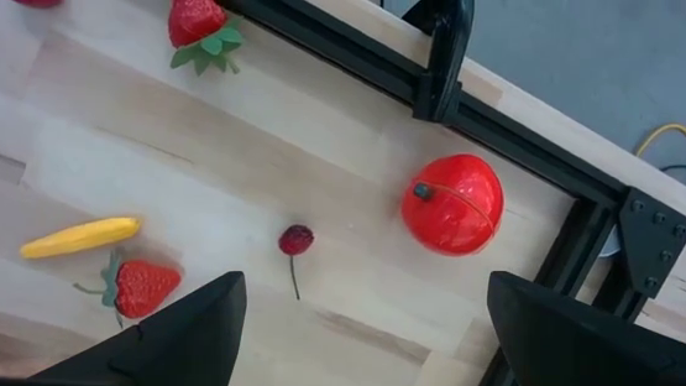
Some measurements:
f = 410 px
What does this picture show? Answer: It shows a robot gripper's view of a wooden table with toy-like fruits and a shiny round red object on it, beside a black metal frame.
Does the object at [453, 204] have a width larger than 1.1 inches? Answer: yes
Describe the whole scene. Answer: A light wooden tabletop is seen from above with several fake-looking fruits spread across it, including strawberries, a dark cherry with a stem and a yellow banana-like piece. A shiny round red object lies to the right, near a black metal frame along the table's edge. Two black gripper fingers reach in from the bottom of the view.
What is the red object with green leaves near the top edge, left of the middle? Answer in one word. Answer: Strawberry
